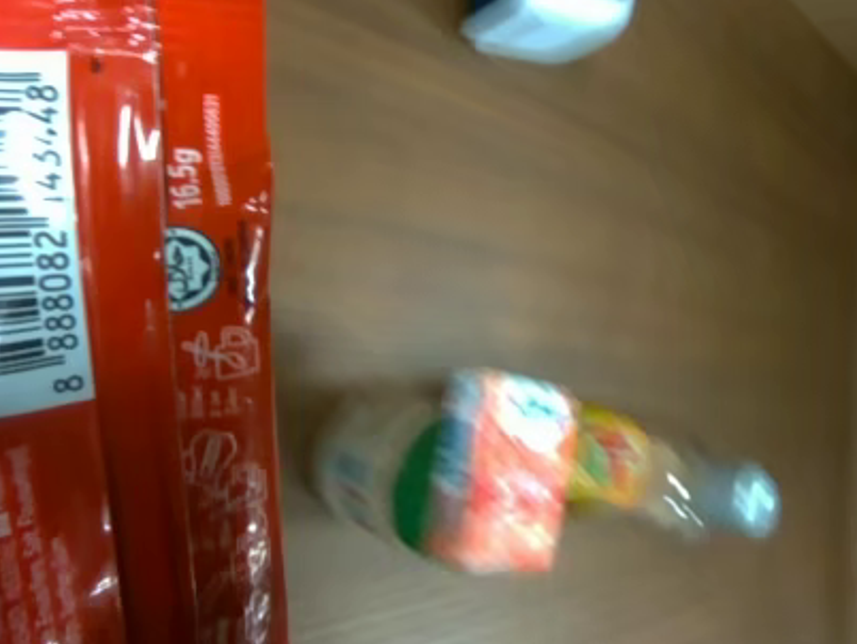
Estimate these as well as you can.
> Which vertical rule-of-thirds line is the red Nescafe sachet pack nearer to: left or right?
left
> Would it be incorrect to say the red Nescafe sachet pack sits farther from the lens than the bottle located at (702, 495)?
yes
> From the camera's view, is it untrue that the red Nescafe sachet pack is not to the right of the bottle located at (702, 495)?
no
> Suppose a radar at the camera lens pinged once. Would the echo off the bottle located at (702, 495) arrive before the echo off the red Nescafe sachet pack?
no
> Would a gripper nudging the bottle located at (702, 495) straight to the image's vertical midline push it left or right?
left
